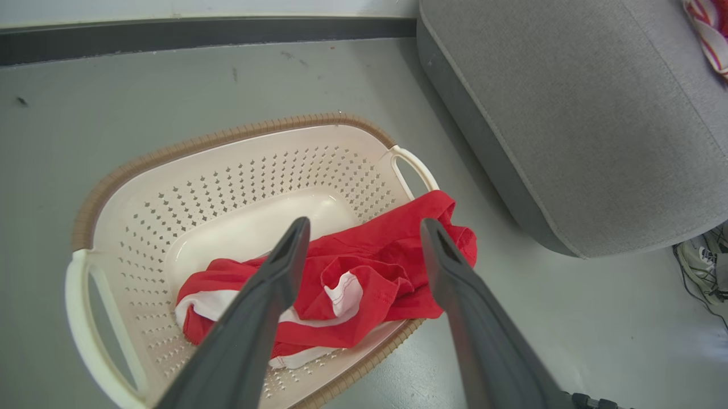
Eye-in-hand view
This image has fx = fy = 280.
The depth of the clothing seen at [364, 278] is 25.5 centimeters.
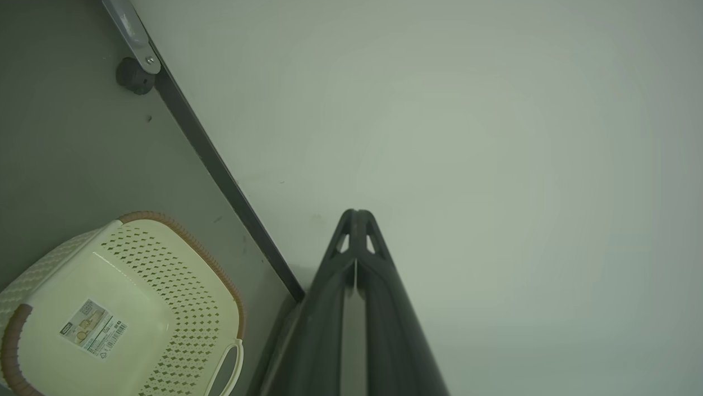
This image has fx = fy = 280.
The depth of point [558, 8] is 41.2 centimeters.
